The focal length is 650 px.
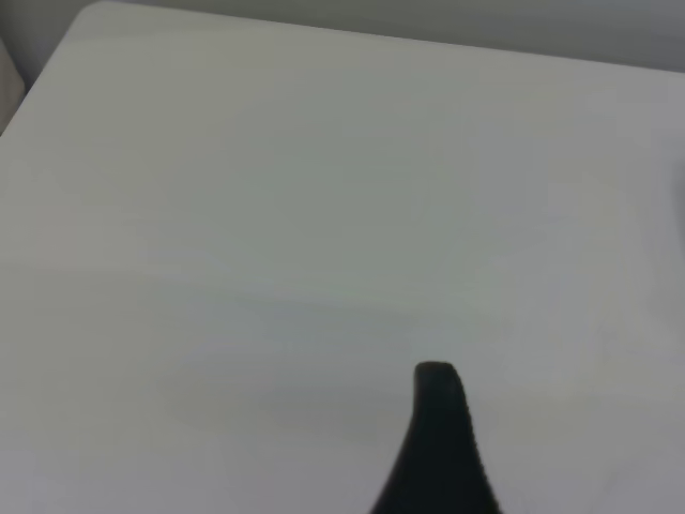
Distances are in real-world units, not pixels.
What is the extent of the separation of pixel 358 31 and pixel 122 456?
0.552m

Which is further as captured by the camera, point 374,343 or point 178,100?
point 178,100

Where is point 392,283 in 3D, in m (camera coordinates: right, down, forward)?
(0.034, 0.014, 0.524)

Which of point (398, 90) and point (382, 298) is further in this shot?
point (398, 90)

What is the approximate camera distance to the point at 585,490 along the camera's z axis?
0.435 m

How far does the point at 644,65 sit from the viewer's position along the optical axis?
2.582 ft

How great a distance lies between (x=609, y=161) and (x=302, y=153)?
29.2cm

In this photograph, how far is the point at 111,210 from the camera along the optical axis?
1.789ft

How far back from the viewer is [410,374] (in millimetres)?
476

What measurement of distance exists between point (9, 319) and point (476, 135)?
43.5cm

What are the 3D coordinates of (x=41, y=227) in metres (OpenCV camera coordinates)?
(-0.246, -0.030, 0.529)

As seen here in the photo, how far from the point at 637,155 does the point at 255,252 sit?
0.381 meters

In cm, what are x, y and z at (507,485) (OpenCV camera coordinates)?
(10.3, 14.4, 43.3)

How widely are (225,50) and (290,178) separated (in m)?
0.194

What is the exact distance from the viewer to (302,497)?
1.364 feet

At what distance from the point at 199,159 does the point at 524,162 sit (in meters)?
0.301

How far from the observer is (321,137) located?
0.619 meters

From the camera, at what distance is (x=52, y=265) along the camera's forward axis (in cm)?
50.8

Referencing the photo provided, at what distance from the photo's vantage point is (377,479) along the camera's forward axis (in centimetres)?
42.7

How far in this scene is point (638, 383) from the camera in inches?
19.14

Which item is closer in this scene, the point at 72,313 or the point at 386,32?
the point at 72,313
